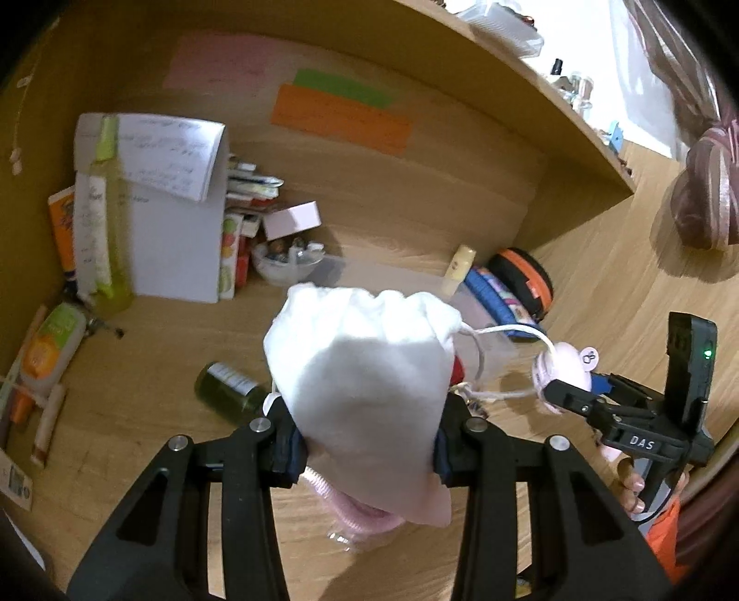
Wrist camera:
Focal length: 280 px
camera to the dark green bottle seen at (x=227, y=389) distance pls
(in m)
0.188 m

how far away is the white drawstring pouch seen at (x=370, y=379) from the camera in this shot
(in m)
0.077 m

So how far away from us is the spot at (x=338, y=266) in this picture in m?
0.351 m

closest to cam between the spot at (x=610, y=313) and the spot at (x=508, y=447)?
the spot at (x=508, y=447)

Is it the spot at (x=556, y=235) or the spot at (x=586, y=437) that's closer to the camera?
the spot at (x=586, y=437)

checking depth order, the spot at (x=420, y=492) or the spot at (x=511, y=248) nearer the camera?
the spot at (x=420, y=492)

